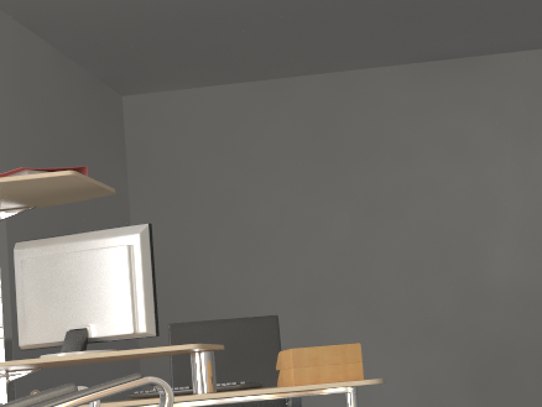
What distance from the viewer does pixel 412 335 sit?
7811 millimetres

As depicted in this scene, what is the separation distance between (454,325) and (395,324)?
43 centimetres

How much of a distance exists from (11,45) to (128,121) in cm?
192

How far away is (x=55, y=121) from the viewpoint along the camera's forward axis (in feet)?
23.4

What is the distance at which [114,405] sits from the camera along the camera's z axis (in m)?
3.45

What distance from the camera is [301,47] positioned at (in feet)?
24.8

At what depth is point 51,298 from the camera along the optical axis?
3.76 m

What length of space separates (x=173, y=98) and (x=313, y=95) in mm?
1063

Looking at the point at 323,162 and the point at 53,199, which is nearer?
the point at 53,199

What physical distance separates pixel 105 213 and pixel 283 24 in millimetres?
1901

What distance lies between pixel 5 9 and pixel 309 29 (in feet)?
6.13

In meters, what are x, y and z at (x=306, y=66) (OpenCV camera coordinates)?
(0.26, -0.99, 8.01)

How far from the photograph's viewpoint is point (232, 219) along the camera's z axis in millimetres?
8205

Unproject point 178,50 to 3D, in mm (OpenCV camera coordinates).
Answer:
(-601, -1013, 7463)

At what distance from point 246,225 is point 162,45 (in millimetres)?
1548

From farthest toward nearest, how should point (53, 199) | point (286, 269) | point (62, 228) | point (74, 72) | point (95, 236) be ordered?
point (286, 269), point (74, 72), point (62, 228), point (53, 199), point (95, 236)

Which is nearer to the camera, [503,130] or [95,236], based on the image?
[95,236]

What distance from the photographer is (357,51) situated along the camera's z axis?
7.72 meters

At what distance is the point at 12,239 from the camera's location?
249 inches

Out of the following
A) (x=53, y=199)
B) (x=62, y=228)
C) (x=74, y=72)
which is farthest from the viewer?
(x=74, y=72)

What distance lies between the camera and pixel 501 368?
765 centimetres

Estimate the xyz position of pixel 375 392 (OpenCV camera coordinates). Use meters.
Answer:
(0.75, 1.36, 7.81)
